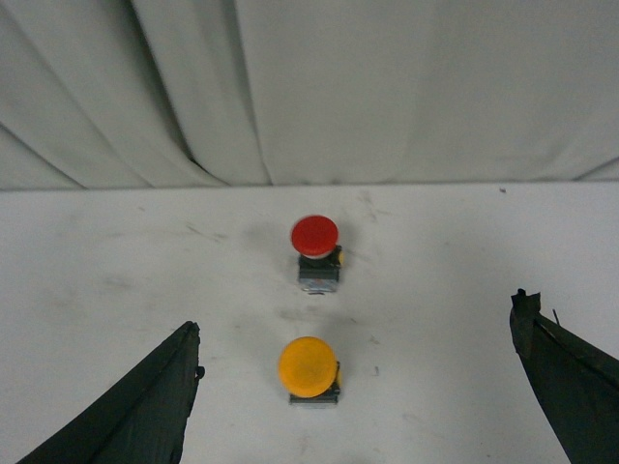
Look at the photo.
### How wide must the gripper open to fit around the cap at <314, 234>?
Somewhere near 3.7 cm.

